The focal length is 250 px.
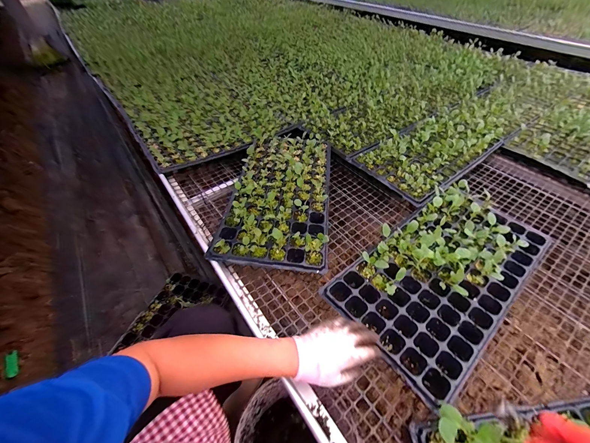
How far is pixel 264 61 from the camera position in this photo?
1421 millimetres

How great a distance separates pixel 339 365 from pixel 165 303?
2.511 feet

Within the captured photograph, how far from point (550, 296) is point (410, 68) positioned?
116.5cm

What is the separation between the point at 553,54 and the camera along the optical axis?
1450 mm

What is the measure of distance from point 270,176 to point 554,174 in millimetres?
948

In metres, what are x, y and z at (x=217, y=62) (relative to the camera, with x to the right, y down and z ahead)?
(-0.432, -0.883, 1.390)

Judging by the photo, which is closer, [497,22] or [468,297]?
[468,297]

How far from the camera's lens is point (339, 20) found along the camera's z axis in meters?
1.888

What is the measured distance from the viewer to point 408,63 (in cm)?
133.5

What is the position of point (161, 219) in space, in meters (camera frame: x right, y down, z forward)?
(-0.653, -0.010, 1.219)

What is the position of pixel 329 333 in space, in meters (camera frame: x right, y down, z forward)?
(0.055, 0.180, 0.401)

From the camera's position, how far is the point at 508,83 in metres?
1.149

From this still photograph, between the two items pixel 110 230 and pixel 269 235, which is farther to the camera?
pixel 110 230

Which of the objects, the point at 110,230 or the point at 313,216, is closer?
the point at 313,216

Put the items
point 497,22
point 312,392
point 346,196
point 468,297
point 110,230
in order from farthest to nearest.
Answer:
point 497,22, point 110,230, point 346,196, point 468,297, point 312,392

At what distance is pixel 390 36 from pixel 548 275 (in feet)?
5.277

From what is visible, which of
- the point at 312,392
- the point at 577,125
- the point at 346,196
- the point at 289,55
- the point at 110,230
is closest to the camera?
the point at 312,392

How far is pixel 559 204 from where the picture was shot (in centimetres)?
74.1

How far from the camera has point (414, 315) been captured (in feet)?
1.694

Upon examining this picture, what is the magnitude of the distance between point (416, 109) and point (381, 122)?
20.1 centimetres

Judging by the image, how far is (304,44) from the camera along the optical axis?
156.8 cm

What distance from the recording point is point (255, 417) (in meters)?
0.625

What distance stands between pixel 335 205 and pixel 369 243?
159 millimetres
